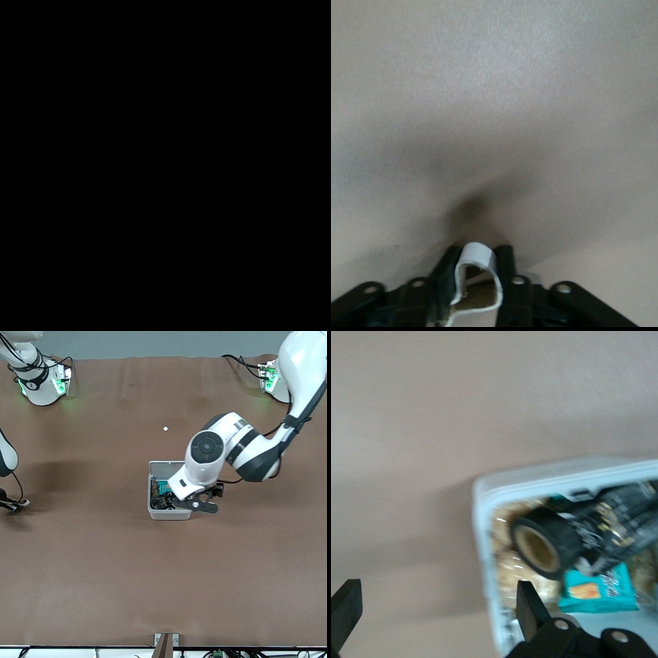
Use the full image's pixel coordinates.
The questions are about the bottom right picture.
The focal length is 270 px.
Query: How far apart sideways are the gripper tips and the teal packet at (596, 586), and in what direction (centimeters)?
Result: Right: 12.7cm.
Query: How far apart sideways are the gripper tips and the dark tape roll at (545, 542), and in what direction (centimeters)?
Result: Right: 7.8cm.
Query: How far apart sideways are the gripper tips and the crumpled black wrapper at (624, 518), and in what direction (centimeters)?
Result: Right: 13.2cm.
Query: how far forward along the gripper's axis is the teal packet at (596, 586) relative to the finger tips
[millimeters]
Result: 51mm.
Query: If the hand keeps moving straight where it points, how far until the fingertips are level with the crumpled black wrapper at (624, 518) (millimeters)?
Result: 28mm.
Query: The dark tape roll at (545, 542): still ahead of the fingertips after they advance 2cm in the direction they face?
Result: Yes.
